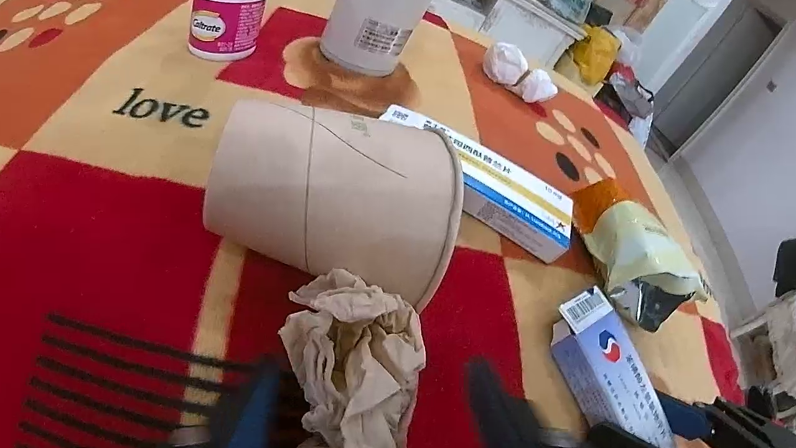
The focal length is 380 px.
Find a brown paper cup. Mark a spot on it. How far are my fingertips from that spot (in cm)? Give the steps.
Where the fingertips would meet: pixel (373, 372), depth ≈ 13.1 cm
Brown paper cup: pixel (322, 191), depth ≈ 12.3 cm
Ahead = object depth - fingertip depth = 12.3 - 13.1 = -0.8 cm
Right of the fingertips ≈ -1.7 cm
Down from the fingertips ≈ -6.1 cm
Straight-line distance = √(ahead² + right² + down²) = √((-0.8)² + (-1.7)² + (-6.1)²) = 6.4 cm
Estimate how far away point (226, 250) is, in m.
0.145
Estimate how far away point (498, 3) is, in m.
1.272
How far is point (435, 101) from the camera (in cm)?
26.9
